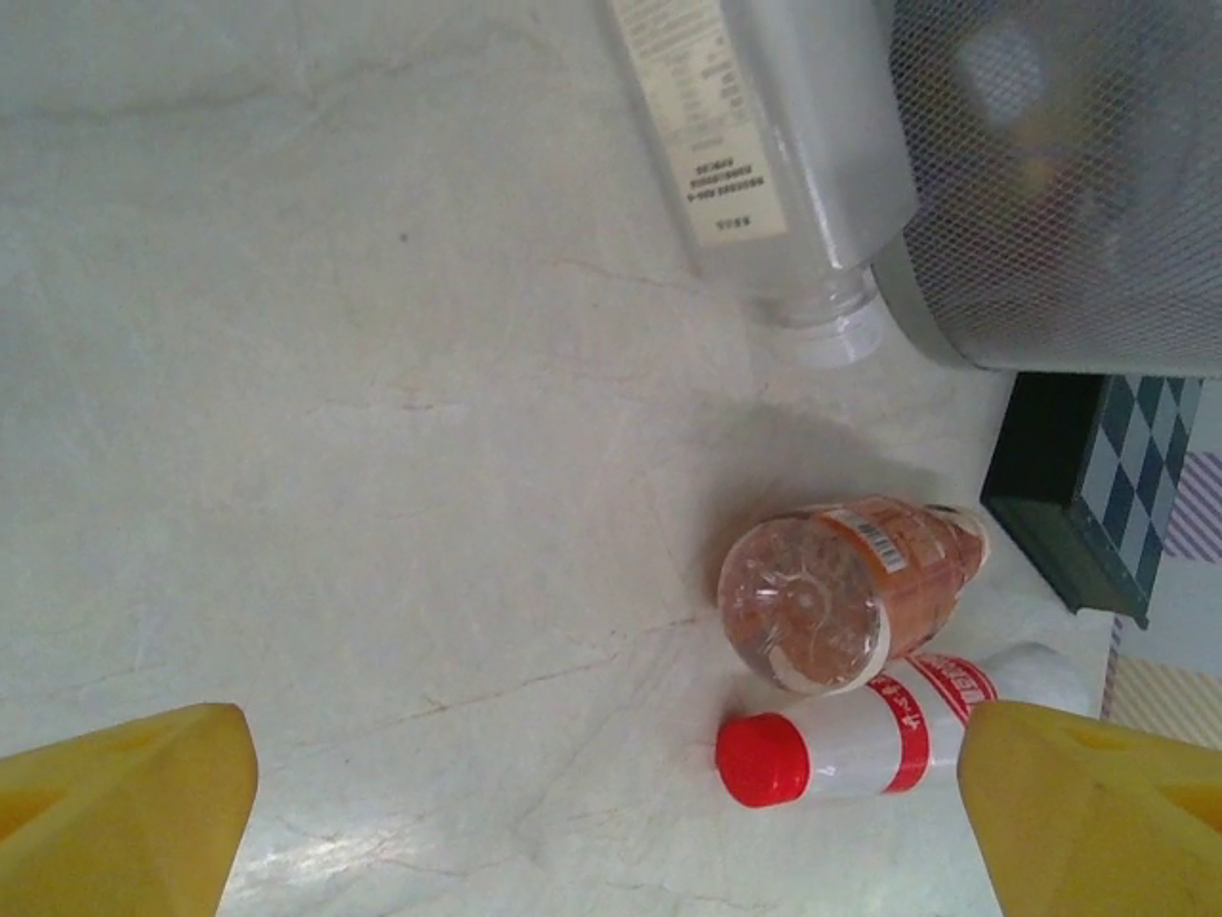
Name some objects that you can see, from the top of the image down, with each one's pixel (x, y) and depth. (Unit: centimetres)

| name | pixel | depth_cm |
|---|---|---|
| clear plastic bottle | [776, 128] | 19.3 |
| metal mesh basket | [1066, 153] | 23.4 |
| black checkered box | [1085, 470] | 38.2 |
| clear plastic bottle | [818, 600] | 22.8 |
| white bottle with red cap | [904, 730] | 27.9 |

